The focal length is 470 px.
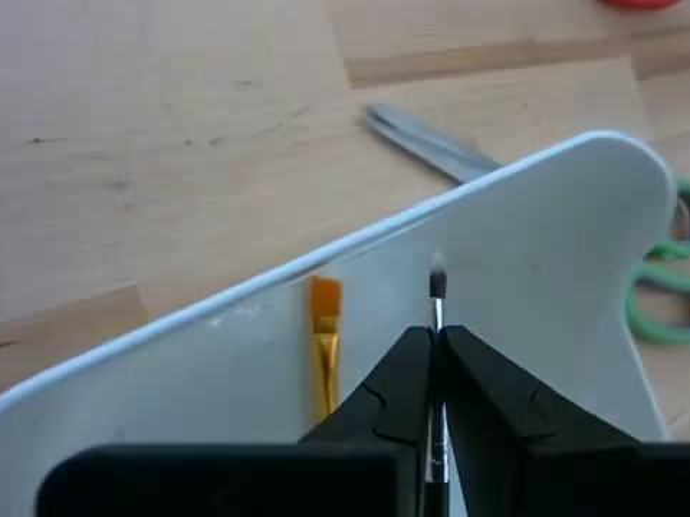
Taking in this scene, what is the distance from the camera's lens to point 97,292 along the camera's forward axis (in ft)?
0.417

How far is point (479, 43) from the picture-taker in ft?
0.599

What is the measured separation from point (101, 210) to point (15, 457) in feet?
0.203

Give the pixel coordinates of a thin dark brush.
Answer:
(436,287)

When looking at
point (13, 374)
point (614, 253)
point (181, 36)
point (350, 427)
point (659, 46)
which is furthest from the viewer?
point (659, 46)

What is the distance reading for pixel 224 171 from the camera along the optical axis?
5.58 inches

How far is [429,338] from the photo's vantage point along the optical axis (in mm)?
99

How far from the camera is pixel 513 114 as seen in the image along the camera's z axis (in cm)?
18.7

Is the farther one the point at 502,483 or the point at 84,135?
the point at 84,135

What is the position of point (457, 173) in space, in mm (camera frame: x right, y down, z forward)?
(42, -32, 171)

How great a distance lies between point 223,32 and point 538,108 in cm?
12.8

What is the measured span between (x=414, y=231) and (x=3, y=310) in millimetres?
115

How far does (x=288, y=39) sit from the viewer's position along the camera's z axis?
15.2 centimetres

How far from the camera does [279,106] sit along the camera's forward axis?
0.149m

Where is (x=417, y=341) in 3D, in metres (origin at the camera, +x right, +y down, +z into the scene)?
(0.015, 0.017, 0.096)

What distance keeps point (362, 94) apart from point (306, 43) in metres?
0.024

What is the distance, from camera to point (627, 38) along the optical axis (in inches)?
8.64

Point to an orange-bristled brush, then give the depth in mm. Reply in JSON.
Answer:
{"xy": [324, 338], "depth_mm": 141}

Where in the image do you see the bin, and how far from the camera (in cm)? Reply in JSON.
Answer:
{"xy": [548, 246], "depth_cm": 17.9}

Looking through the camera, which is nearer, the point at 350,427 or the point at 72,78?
the point at 350,427
